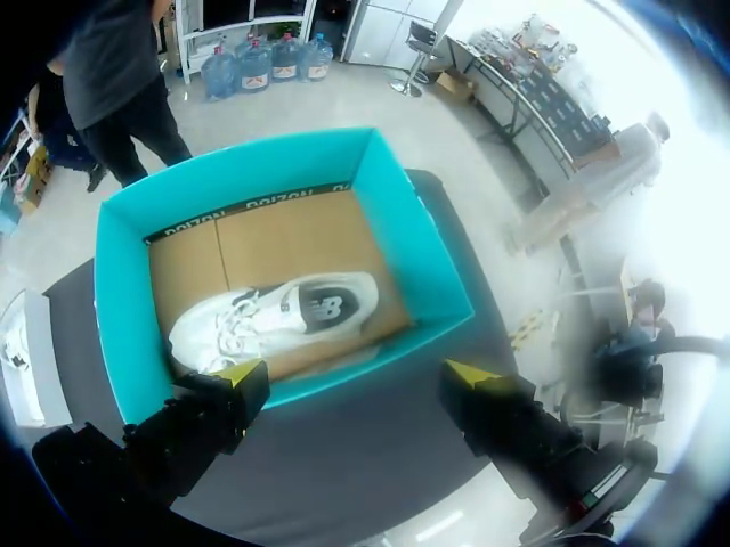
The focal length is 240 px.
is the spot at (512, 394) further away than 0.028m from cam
Yes
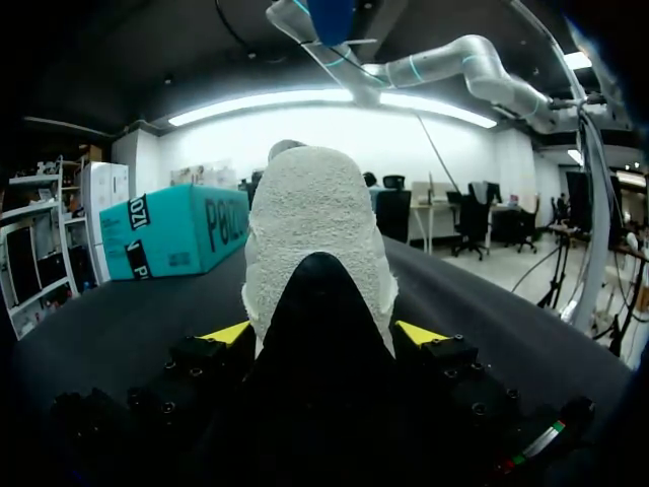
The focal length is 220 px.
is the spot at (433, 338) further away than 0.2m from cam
No
